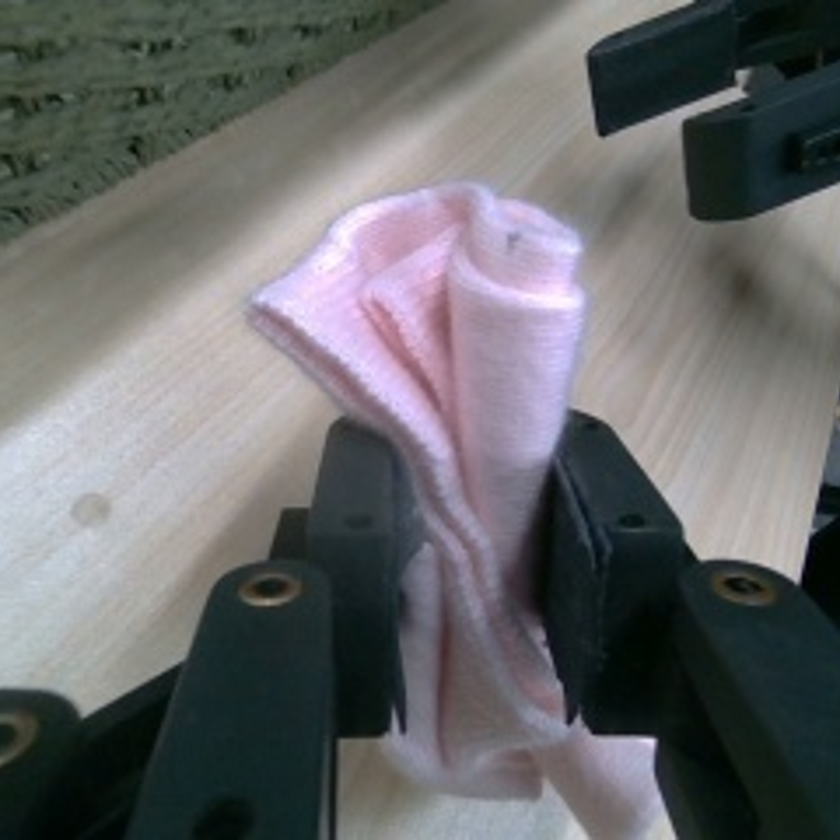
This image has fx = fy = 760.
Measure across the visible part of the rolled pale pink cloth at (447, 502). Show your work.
Actual span ~ 7.5 cm
Edge pixels: (403, 194), (490, 797)
Span in pixels = sqrt((490 - 403)**2 + (797 - 194)**2) = 609 px
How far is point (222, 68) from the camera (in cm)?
16.0
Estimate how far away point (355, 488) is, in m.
0.082
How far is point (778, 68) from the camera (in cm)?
20.6
